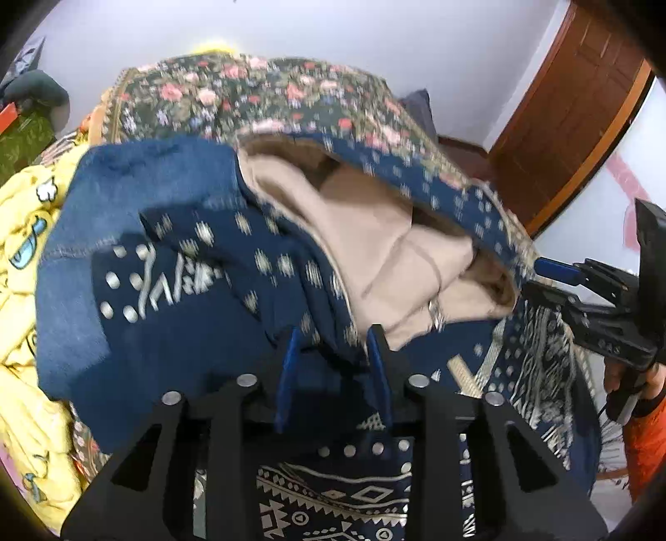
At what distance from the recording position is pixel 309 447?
0.385 ft

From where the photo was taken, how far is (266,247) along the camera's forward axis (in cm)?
14.7

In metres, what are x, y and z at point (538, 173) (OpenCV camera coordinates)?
(1.510, -0.691, 1.331)

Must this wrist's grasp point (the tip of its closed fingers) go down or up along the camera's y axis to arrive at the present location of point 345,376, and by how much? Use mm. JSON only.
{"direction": "down", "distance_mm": 29}

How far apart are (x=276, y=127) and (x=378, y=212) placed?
279 millimetres

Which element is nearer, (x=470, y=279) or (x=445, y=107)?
(x=470, y=279)

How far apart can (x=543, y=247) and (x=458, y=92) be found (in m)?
1.15

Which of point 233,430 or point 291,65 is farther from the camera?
point 291,65

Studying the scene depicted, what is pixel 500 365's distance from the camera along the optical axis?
0.654ft

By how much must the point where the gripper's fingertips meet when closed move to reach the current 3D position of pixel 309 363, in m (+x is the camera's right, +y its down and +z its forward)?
(-0.013, 0.020, 0.006)

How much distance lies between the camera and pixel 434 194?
0.647ft

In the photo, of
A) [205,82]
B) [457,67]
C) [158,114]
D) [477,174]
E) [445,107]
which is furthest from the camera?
[477,174]

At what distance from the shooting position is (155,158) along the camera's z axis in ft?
0.64

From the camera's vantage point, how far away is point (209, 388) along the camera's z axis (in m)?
0.12

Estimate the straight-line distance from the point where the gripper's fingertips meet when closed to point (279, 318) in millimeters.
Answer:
30

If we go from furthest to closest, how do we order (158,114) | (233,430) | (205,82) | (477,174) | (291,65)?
(477,174) > (291,65) > (205,82) > (158,114) > (233,430)

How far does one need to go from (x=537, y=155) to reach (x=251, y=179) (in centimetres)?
207.3

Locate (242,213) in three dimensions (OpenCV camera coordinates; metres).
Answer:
(-0.059, -0.035, 0.155)

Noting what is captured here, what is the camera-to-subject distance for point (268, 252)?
0.477 ft

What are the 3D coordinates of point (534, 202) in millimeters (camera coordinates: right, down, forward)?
(1495, -485, 1420)

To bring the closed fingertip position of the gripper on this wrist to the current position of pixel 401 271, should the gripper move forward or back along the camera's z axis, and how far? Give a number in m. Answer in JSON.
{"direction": "forward", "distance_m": 0.046}

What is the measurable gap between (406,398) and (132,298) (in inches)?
5.88

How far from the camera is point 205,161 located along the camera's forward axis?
0.658 feet

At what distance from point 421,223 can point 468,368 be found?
0.14 m

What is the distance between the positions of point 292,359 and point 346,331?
46mm

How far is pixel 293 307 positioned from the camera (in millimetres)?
139
